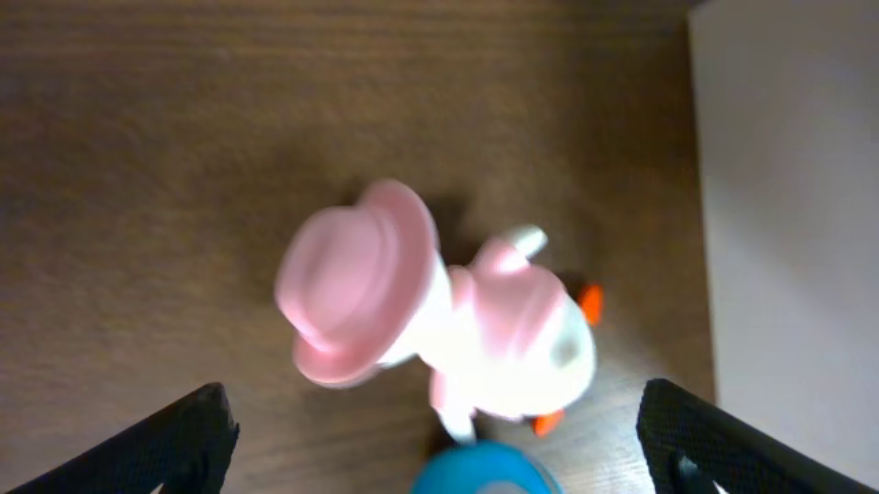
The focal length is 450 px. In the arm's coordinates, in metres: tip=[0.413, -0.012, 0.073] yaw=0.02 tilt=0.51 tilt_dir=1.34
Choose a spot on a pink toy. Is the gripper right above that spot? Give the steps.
Pink toy: pixel (486, 317)
Where the gripper would land: (416, 356)
Offset right in the image ≈ 0.022 m
Offset up in the image ≈ 0.014 m
Image right, in the arm's axes = (cos(yaw), sin(yaw)) = (cos(0.02), sin(0.02)) = (1.000, 0.020)
Image up, in the arm's axes = (-sin(yaw), cos(yaw)) = (-0.020, 1.000)
Move = offset right * image right + offset up * image up = 0.022 * (1.000, 0.020) + 0.014 * (-0.020, 1.000) = (0.022, 0.014) m
Goal = tip + move = (0.413, -0.012) + (0.022, 0.014) = (0.435, 0.002) m
Length of the move = sqrt(0.022^2 + 0.014^2) = 0.026 m
Lined up (within 0.02 m)? 0.026 >= 0.02, so no
